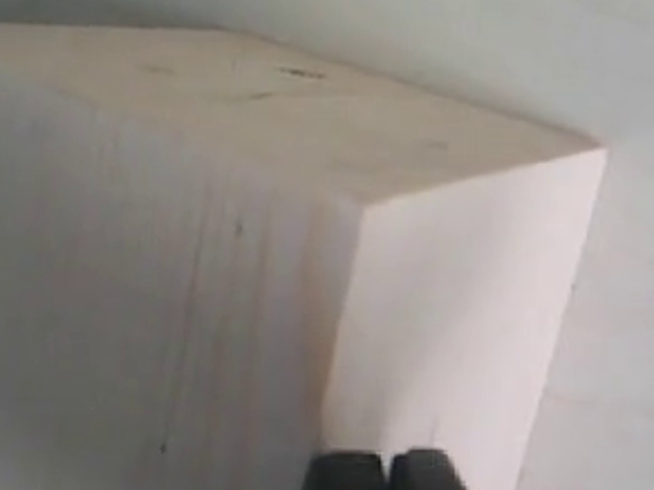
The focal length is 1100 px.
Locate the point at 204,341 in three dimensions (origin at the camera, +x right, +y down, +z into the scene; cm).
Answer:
(-1.3, 1.1, 12.3)

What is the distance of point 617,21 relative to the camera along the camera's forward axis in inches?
6.86

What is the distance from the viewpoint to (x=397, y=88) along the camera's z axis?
0.19 meters

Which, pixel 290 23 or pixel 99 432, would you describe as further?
pixel 290 23

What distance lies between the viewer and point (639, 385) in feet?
0.59

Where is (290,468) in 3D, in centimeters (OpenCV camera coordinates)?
(-0.4, 2.4, 12.0)

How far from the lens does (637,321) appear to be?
18.0 cm

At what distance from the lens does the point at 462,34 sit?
0.19m

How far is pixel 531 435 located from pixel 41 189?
0.10 metres

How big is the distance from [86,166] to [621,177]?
90 mm

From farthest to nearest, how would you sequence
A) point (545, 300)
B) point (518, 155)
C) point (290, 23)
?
point (290, 23)
point (545, 300)
point (518, 155)

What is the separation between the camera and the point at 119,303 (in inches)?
5.07

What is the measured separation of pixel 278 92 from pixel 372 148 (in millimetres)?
28

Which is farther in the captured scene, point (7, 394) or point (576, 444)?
point (576, 444)

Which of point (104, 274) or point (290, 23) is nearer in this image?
point (104, 274)

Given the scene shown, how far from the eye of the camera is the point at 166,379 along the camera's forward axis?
126mm

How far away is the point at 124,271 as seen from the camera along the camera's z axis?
128 millimetres

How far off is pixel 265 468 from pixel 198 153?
0.04 m

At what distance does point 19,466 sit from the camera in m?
0.14

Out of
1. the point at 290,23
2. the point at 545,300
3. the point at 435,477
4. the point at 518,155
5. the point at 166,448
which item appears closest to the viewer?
the point at 435,477

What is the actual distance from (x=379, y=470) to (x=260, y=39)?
119 mm

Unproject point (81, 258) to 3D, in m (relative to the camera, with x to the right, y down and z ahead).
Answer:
(-0.029, 0.002, 0.131)

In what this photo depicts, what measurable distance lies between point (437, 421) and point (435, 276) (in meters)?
0.03
